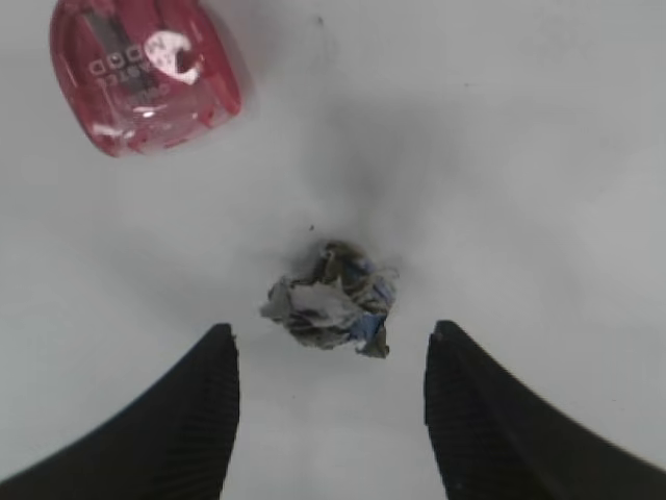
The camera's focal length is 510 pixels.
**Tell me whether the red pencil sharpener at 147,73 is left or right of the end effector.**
Confirmed: left.

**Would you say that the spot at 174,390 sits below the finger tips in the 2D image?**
Yes.

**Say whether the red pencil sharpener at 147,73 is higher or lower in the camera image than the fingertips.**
In the camera image, the red pencil sharpener at 147,73 appears higher than the fingertips.

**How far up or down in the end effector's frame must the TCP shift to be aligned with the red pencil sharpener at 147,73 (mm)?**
Move the gripper 57mm up.

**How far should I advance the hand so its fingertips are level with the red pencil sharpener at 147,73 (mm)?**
Around 22mm forward.

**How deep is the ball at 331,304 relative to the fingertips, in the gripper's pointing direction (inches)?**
0.3in ahead.

